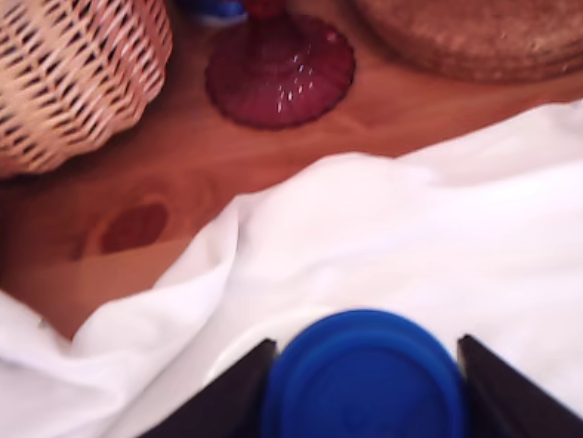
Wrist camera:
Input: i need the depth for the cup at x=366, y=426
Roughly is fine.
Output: I'd say 11cm.
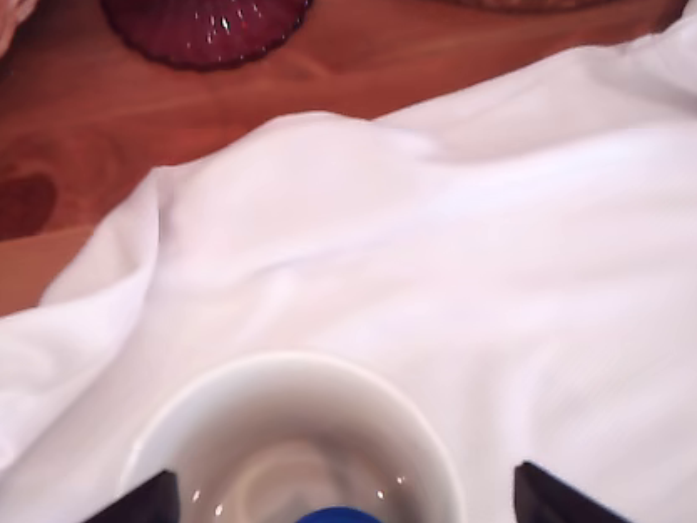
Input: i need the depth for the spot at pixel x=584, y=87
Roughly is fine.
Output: I'd say 32cm.
